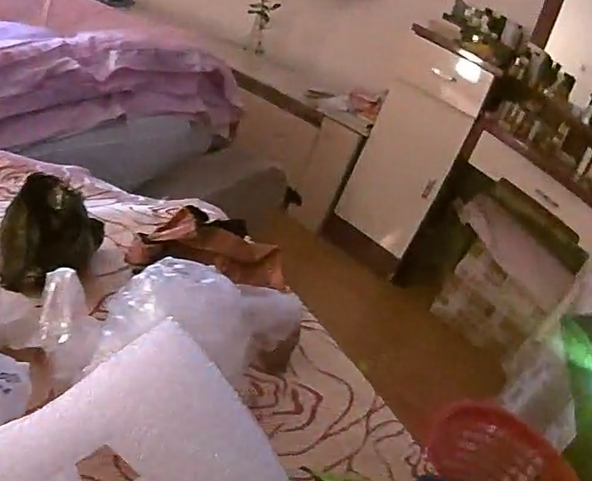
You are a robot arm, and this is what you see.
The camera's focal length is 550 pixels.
> How far from the spot at (39, 372) is the spot at (511, 331)? In m, please.
1.67
> For this image, determine the depth of the spot at (511, 331). In m, please.
1.67
> Of the spot at (165, 12) and the spot at (300, 294), which is a longer way from the camera?
spot at (165, 12)
> What depth would a depth sensor at the camera report for the spot at (175, 471)? In m, please.
0.09
> What's the depth to the spot at (255, 188)? In m, please.
1.38
> Compare the depth of the spot at (391, 242) and the spot at (39, 372); which is closer to the camera?
spot at (39, 372)
